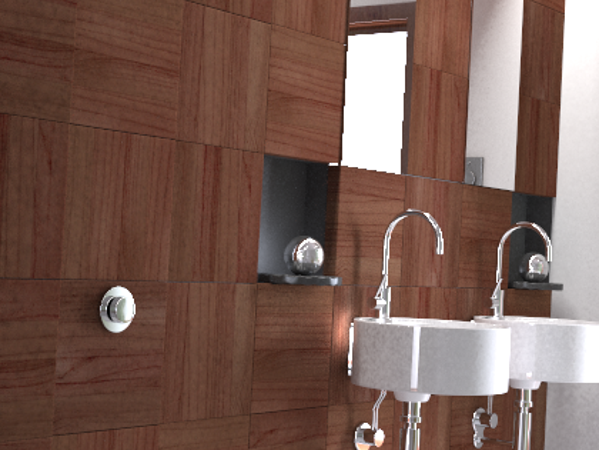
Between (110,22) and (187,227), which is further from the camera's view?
(110,22)

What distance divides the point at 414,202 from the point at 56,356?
29.6 inches

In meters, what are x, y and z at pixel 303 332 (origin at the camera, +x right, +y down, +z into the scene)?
(0.01, 0.15, 1.83)

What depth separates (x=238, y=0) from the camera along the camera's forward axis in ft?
6.34

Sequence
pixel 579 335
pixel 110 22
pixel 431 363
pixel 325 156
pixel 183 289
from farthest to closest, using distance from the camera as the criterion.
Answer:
pixel 110 22
pixel 183 289
pixel 325 156
pixel 431 363
pixel 579 335

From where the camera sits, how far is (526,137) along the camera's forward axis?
1.62 m

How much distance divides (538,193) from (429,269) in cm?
19

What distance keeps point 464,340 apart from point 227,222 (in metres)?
0.45

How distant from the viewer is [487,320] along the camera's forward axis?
1.64m

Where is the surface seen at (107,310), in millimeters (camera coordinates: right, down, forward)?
(-312, 140, 2076)

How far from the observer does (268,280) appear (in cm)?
187

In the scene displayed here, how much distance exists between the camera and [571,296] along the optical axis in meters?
1.57

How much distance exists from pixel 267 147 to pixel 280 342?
0.95 ft

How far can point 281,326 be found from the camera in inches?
72.8

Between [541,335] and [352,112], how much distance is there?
43cm

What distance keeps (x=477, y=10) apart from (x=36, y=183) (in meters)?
0.89

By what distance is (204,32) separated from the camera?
6.48ft

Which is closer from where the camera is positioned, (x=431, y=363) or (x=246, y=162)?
(x=431, y=363)

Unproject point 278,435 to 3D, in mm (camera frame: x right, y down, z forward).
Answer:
(-30, 305, 1843)

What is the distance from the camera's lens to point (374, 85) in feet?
5.81

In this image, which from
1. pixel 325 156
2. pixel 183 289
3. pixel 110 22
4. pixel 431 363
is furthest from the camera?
pixel 110 22

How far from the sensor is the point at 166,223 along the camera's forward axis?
78.9 inches

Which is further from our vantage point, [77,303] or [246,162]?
[77,303]
